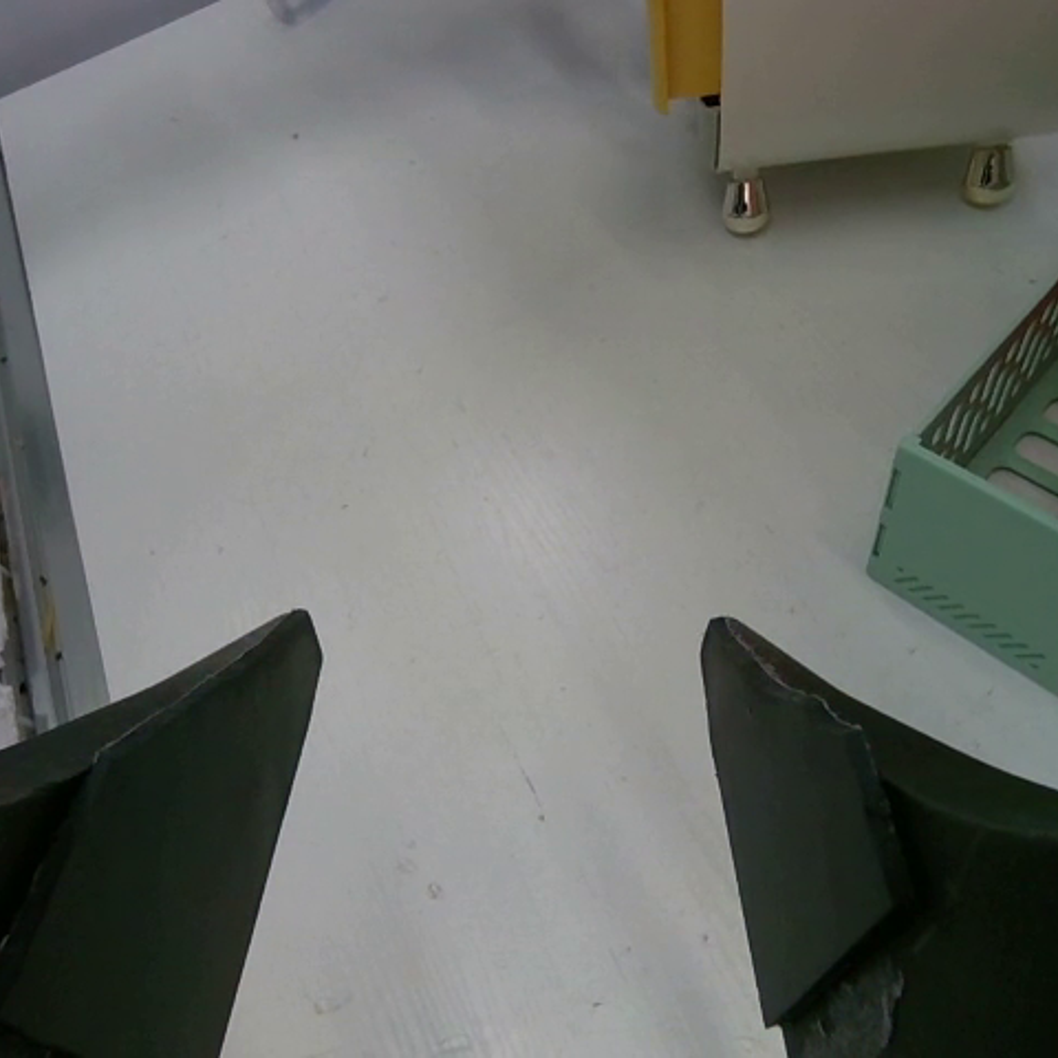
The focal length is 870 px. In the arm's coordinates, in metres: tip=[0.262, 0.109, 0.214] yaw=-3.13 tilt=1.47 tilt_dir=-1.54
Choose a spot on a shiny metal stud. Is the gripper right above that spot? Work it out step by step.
Shiny metal stud: at (988, 188)
Going straight down, the gripper lands at: (613, 885)
Gap right in the image ≈ 0.208 m
Gap up in the image ≈ 0.330 m
Image right, in the arm's axes = (cos(yaw), sin(yaw)) = (cos(-3.13), sin(-3.13)) = (-1.000, -0.012)
Image up, in the arm's axes = (-sin(yaw), cos(yaw)) = (0.012, -1.000)
Move = gap right * image right + gap up * image up = 0.208 * (-1.000, -0.012) + 0.330 * (0.012, -1.000) = (-0.204, -0.332) m
New position = tip + move = (0.262, 0.109) + (-0.204, -0.332) = (0.058, -0.223) m
Length of the move = sqrt((-0.204)^2 + (-0.332)^2) = 0.390 m
Lined up (within 0.02 m)? 0.390 >= 0.02, so no
